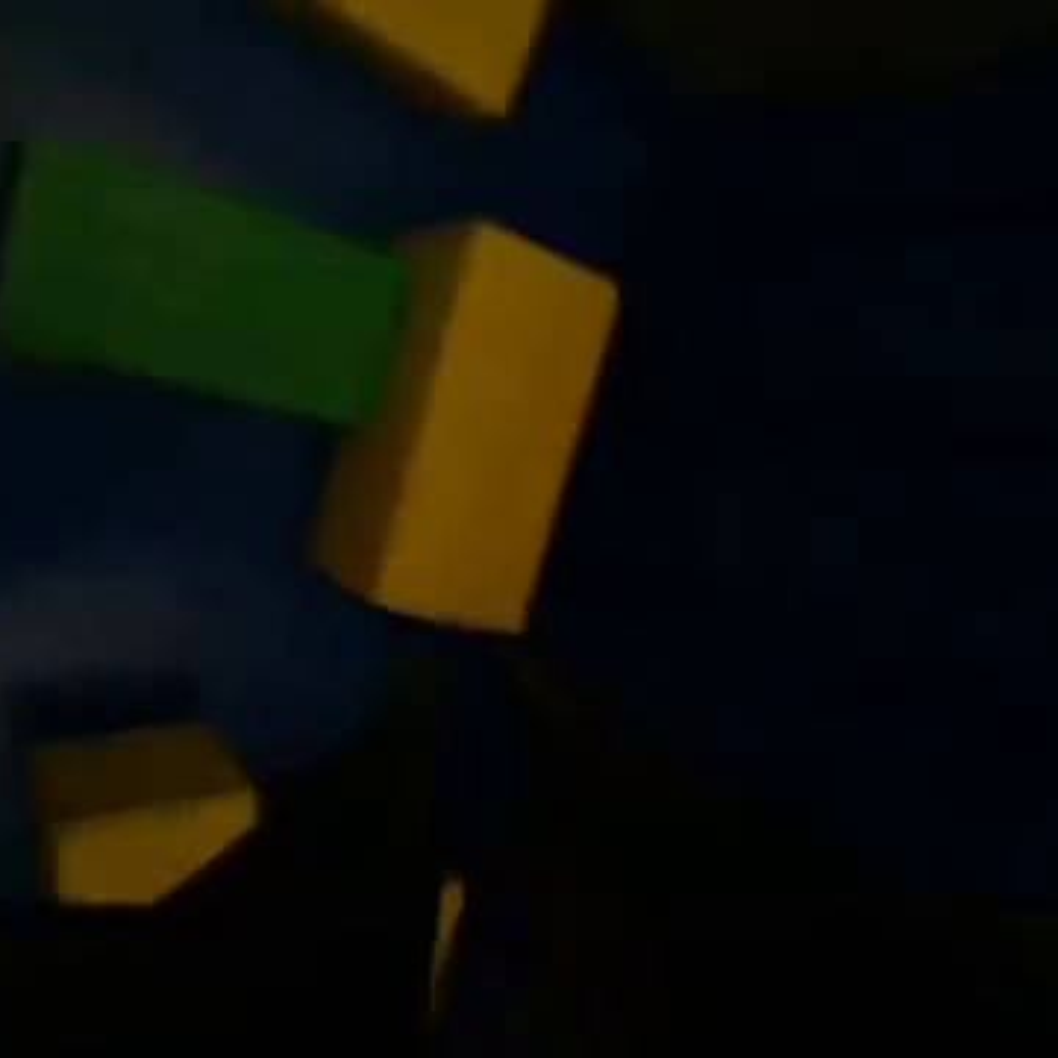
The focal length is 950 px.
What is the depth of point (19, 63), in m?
0.129
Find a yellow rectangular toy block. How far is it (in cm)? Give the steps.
Pixel: (451, 471)
Endpoints: (410, 612), (517, 239)
Size in the image = sqrt((517 - 410)^2 + (612 - 239)^2) = 388 px
Actual size: about 5.8 cm
Distance from the camera = focal length * actual size / size in the image = 950 * 5.8 / 388 = 14.2 cm
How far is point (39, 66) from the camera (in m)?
0.130
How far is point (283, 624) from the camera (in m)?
0.160
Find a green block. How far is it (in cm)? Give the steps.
Pixel: (174, 289)
Endpoints: (6, 242), (397, 325)
Size in the image = sqrt((397 - 6)^2 + (325 - 242)^2) = 400 px
Actual size: about 5.6 cm
Distance from the camera = focal length * actual size / size in the image = 950 * 5.6 / 400 = 13.3 cm
